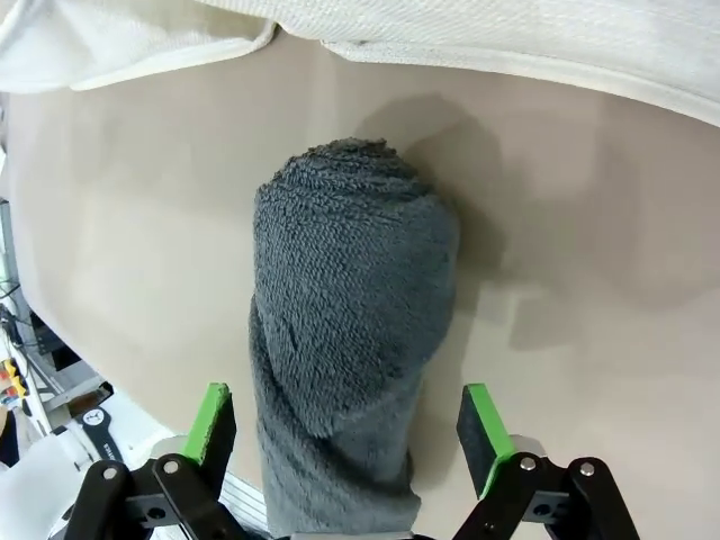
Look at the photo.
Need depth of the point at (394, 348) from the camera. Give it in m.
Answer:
0.133
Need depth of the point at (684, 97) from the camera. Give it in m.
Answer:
0.110
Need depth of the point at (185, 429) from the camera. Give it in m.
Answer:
0.352
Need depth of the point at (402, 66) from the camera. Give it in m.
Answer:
0.162
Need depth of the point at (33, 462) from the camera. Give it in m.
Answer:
0.399
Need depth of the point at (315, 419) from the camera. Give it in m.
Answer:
0.144
